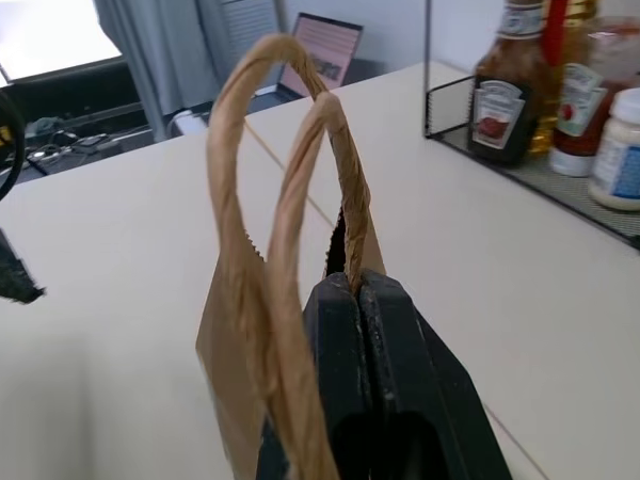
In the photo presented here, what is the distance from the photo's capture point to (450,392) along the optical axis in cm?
6.2

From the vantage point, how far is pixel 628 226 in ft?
1.24

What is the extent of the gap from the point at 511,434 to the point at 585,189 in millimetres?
285

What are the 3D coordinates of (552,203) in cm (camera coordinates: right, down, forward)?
(23.0, -3.7, 42.0)

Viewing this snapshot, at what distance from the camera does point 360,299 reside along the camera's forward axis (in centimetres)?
8.2

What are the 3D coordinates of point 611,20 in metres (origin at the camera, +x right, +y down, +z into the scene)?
(0.270, -0.203, 0.395)

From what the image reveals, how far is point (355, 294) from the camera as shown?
85 millimetres

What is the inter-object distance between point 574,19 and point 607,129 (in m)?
0.12

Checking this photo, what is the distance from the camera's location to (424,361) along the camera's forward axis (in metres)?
0.06

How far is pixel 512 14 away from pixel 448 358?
44.8cm

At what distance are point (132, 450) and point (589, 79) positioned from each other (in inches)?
19.25

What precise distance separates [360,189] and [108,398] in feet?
0.99

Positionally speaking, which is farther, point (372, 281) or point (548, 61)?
point (548, 61)

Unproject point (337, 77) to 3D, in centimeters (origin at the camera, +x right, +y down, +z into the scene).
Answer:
(4.0, -36.2, 93.8)

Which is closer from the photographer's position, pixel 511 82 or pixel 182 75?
pixel 511 82

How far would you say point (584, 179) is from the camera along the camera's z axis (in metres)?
0.44

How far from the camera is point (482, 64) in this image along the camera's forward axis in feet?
1.48

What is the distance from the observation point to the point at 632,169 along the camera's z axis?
1.201ft

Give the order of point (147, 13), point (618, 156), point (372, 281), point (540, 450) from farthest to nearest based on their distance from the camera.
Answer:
point (147, 13)
point (618, 156)
point (540, 450)
point (372, 281)

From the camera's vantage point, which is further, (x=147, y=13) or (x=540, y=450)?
(x=147, y=13)

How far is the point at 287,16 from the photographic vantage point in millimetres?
1223

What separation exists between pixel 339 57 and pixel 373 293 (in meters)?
0.95

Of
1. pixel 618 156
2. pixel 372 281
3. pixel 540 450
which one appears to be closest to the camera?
pixel 372 281
